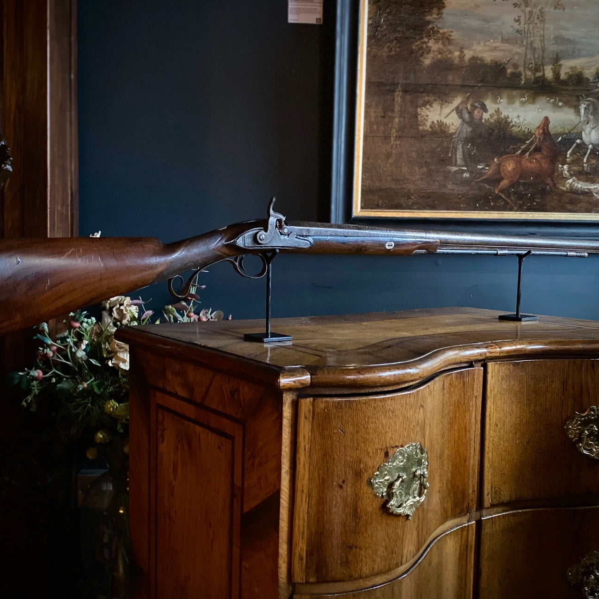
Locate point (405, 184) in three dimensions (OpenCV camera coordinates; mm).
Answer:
(416, -451, 2494)

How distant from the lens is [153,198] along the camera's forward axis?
8.02 feet

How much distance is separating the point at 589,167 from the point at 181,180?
163 cm

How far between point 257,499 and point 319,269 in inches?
59.7

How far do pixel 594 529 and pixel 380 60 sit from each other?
5.83 ft

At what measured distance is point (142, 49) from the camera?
2.39 metres

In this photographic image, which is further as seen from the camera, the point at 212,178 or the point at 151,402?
the point at 212,178

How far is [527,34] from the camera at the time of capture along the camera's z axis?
2.49 meters

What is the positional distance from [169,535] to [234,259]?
1.98 ft

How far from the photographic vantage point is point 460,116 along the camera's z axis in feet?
8.21

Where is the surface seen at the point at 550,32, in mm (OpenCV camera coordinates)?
(983, -1047, 2500)

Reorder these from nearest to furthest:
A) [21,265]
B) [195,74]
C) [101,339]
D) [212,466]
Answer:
1. [21,265]
2. [212,466]
3. [101,339]
4. [195,74]

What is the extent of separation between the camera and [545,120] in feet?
8.29

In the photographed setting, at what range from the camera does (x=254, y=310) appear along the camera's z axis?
252cm

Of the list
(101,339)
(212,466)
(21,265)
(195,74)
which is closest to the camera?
(21,265)

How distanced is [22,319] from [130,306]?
1024mm

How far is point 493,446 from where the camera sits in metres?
1.40

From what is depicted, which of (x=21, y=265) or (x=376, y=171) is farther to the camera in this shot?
(x=376, y=171)

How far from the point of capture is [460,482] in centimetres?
136

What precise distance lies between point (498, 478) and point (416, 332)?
376 mm

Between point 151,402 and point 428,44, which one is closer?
point 151,402

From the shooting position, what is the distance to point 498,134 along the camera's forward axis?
2521 mm

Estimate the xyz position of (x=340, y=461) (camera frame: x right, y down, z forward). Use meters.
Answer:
(0.07, 0.28, 1.11)
